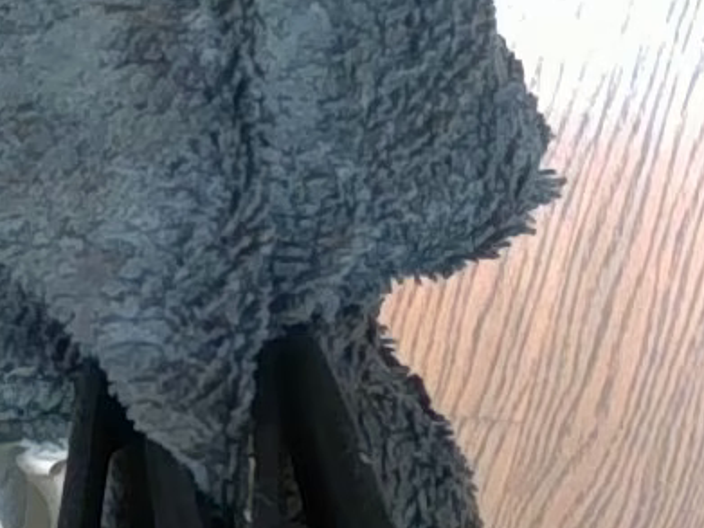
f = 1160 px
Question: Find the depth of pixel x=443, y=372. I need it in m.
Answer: 0.488 meters

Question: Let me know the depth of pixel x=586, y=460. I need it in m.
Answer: 0.512 meters

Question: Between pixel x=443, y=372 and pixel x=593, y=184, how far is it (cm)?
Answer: 9.1 centimeters

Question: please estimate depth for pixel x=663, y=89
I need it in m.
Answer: 0.466 meters

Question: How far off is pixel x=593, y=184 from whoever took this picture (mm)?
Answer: 473 millimeters

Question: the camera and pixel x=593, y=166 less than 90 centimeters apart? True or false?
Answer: true

